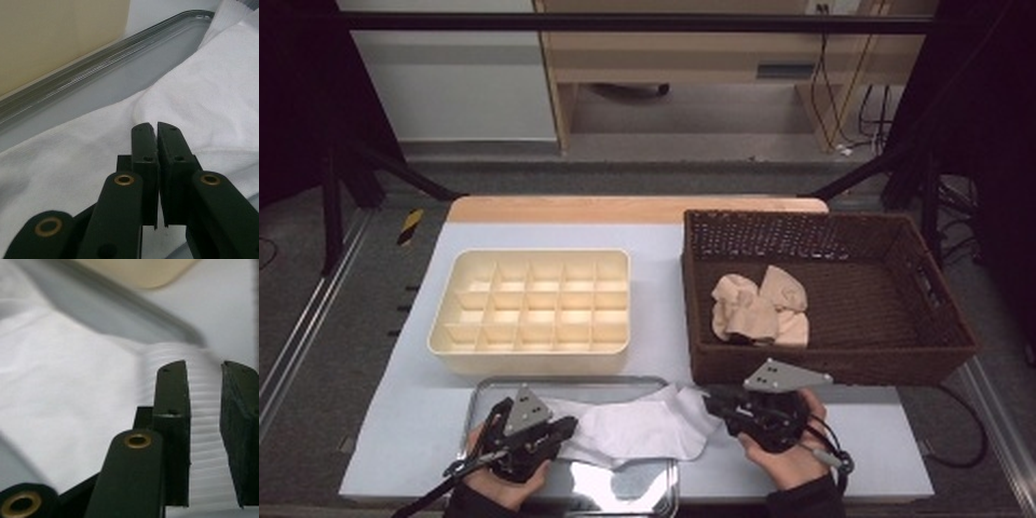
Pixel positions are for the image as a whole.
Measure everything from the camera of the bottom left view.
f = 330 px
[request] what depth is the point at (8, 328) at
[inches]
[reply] about 9 in
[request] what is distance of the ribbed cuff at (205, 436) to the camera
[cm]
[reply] about 15 cm
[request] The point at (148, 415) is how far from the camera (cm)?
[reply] about 9 cm
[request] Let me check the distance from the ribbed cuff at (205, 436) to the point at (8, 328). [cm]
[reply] about 16 cm
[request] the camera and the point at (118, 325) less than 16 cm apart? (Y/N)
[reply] N
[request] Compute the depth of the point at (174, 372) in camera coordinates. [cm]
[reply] about 10 cm
